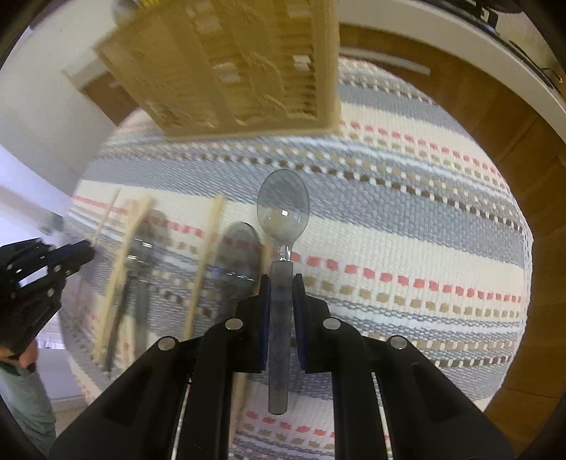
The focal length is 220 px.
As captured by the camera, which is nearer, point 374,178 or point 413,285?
point 413,285

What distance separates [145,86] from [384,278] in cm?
23.8

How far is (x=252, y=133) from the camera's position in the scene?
0.179 m

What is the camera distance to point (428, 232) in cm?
13.5

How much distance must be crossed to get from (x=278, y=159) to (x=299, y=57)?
0.086 m

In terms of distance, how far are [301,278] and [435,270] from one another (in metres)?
0.102

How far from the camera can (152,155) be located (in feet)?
0.670

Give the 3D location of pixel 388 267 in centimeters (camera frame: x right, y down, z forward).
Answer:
(7.2, 2.5, 13.4)

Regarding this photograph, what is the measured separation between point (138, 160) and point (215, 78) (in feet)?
0.503

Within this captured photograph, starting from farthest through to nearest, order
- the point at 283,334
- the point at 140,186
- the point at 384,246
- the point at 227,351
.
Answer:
the point at 140,186 > the point at 384,246 > the point at 283,334 > the point at 227,351

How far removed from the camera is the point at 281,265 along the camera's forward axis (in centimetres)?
12.8

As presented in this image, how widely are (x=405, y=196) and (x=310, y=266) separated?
0.090 meters

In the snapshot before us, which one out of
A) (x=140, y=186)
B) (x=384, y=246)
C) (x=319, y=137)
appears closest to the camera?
(x=384, y=246)

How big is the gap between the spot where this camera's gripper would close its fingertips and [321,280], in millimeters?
27

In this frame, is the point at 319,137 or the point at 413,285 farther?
the point at 319,137

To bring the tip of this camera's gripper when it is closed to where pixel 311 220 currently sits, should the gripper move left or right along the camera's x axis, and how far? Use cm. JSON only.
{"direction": "right", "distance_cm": 1.9}

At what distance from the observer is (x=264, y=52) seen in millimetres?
101

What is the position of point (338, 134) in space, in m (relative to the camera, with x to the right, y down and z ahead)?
(0.049, -0.083, 0.171)

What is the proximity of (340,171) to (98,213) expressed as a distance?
0.909ft

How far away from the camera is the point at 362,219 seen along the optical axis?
147mm

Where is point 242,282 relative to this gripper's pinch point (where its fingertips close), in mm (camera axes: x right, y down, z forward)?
(-29, 0, 17)

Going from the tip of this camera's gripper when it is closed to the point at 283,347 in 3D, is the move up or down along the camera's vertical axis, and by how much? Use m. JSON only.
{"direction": "down", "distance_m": 0.034}

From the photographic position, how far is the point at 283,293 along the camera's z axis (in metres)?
0.120

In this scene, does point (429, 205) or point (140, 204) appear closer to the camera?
point (429, 205)

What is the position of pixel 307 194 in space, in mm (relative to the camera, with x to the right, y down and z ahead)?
(18, -26, 154)

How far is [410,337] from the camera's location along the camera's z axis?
0.117 meters

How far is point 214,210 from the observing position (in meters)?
0.167
